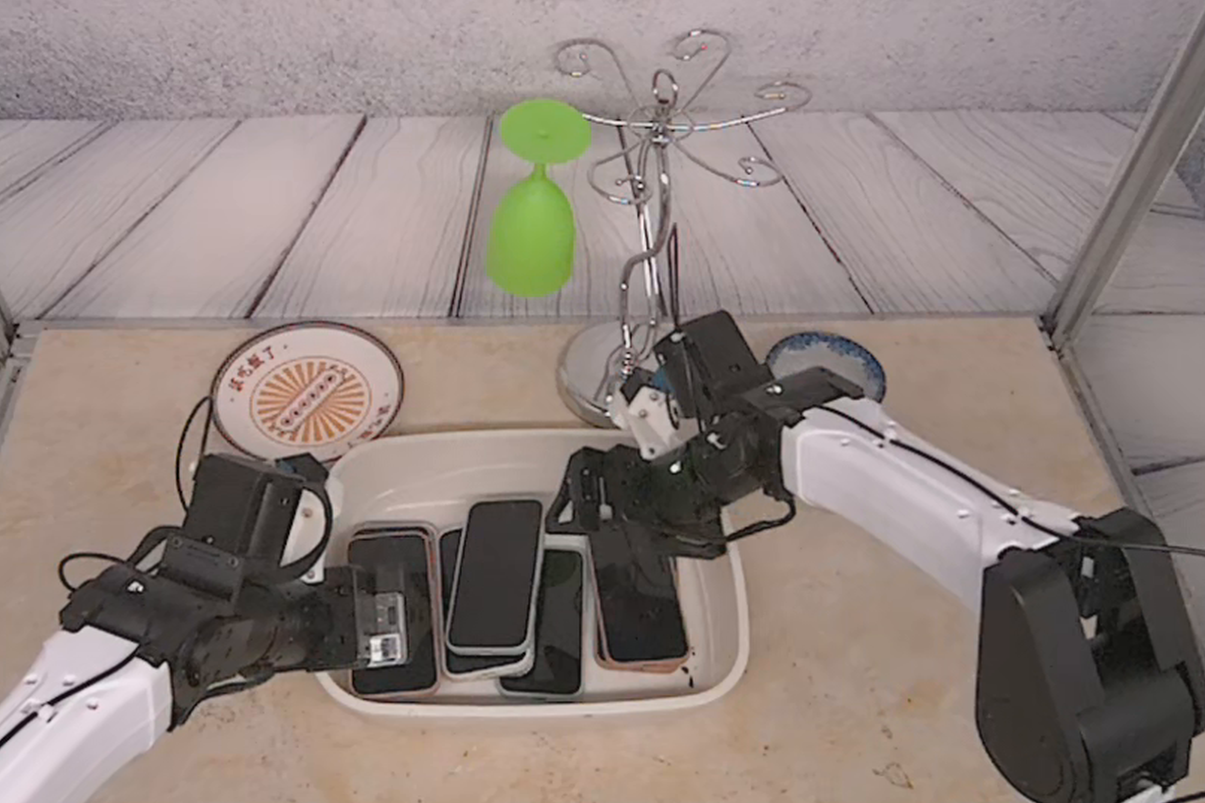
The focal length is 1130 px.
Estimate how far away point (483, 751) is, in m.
0.923
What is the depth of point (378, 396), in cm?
116.2
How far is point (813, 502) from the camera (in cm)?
68.7
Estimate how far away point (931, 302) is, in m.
1.263
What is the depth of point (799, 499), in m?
0.698
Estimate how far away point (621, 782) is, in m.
0.908
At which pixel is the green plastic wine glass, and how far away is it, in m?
(530, 251), 0.997 m
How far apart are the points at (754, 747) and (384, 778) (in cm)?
30.2
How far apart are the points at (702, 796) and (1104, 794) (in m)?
0.398
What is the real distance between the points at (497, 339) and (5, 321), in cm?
55.0
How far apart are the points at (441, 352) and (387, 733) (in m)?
0.437
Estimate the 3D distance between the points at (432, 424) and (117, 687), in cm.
62.7
